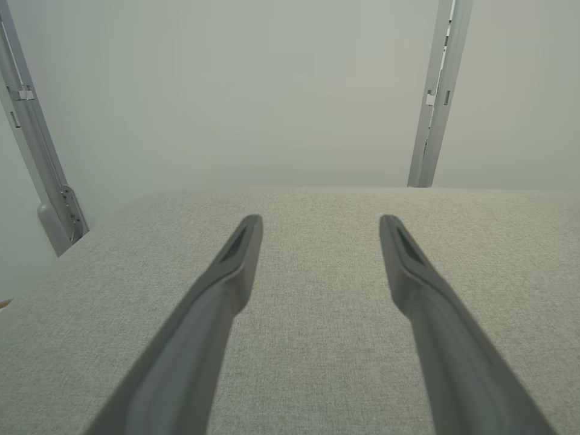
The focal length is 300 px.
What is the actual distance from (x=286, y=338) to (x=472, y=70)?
0.765 meters

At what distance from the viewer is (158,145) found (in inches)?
31.38

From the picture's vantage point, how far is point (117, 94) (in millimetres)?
732

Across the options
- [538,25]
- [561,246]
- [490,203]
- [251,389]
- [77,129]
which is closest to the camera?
[251,389]

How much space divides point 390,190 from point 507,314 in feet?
0.944

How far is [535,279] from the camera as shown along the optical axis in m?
0.291

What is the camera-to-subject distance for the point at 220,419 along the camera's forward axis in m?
0.204

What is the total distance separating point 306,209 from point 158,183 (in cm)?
58.1

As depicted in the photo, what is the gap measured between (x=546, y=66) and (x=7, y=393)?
107.0cm

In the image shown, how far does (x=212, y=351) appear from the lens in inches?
2.70

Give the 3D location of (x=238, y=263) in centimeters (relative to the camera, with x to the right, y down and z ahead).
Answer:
(-1.4, 1.3, 8.5)

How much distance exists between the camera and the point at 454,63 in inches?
26.22

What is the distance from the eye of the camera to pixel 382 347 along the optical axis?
0.239 meters

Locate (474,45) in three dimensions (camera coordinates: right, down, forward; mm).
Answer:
(432, -406, 643)

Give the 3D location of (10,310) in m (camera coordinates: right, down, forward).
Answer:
(-0.284, 0.095, 0.304)

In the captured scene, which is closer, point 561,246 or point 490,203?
point 561,246

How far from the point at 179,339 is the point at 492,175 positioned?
96.1cm

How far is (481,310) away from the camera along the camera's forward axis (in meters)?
0.262

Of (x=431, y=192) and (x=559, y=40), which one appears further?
(x=559, y=40)

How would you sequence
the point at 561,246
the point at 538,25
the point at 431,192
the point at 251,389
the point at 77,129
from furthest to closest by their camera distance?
the point at 77,129
the point at 538,25
the point at 431,192
the point at 561,246
the point at 251,389

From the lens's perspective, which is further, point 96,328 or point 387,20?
point 387,20

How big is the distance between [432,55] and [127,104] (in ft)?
2.483

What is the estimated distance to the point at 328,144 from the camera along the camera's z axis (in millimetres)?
776
